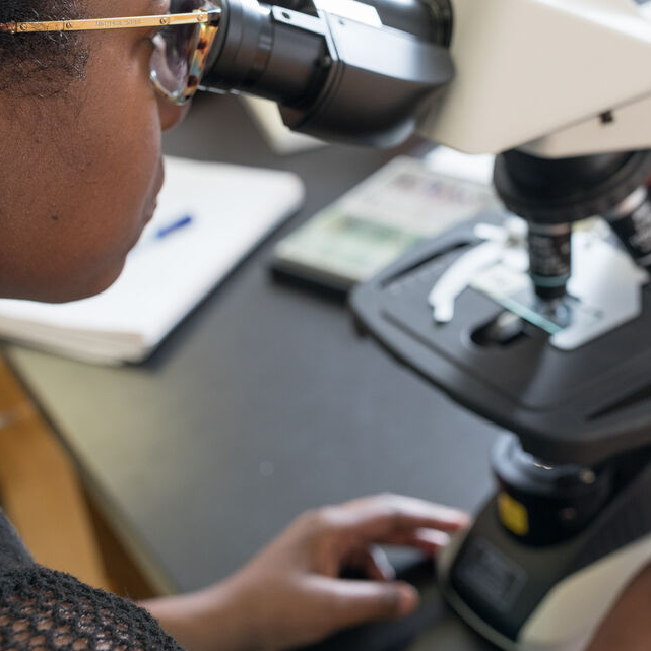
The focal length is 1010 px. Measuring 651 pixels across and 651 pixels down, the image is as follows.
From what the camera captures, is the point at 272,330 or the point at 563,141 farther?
the point at 272,330

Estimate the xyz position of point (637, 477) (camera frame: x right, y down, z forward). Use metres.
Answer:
(0.25, 0.12, 0.82)

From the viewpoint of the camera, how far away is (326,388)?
107 cm

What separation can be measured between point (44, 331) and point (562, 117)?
29.0 inches

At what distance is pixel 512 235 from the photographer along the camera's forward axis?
3.00 ft

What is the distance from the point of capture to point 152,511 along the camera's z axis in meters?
0.96

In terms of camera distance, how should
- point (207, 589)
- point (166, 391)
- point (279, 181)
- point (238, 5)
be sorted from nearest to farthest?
point (238, 5) < point (207, 589) < point (166, 391) < point (279, 181)

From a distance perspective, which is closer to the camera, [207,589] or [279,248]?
[207,589]

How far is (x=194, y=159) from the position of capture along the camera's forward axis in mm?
1473

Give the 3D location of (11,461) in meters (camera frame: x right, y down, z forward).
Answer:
(-0.57, 0.25, 1.86)

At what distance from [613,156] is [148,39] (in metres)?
0.33

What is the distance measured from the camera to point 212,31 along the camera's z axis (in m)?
0.63

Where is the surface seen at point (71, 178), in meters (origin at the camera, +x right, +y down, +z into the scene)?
(-0.16, -0.09, 0.64)

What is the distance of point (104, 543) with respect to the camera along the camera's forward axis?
1313mm

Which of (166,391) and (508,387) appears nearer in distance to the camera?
(508,387)

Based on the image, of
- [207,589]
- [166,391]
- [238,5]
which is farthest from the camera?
[166,391]

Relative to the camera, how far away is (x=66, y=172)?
0.64m

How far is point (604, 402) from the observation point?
718 mm

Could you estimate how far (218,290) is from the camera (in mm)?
1245

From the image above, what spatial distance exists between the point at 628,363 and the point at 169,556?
44cm

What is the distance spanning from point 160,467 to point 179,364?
163 mm

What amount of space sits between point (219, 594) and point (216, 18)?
48cm

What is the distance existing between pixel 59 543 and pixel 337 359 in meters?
0.83
